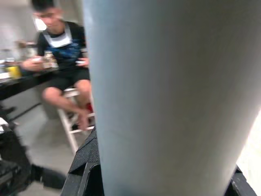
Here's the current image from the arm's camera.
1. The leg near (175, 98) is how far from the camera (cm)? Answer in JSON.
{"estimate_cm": 4.8}
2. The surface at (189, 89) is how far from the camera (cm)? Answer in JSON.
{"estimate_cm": 4.6}
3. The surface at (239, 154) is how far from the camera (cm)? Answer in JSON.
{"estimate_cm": 6.3}
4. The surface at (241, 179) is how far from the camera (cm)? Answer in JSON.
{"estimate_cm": 6.5}
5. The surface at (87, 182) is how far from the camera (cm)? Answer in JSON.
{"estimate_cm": 6.1}
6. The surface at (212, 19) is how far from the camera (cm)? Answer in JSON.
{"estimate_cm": 4.1}
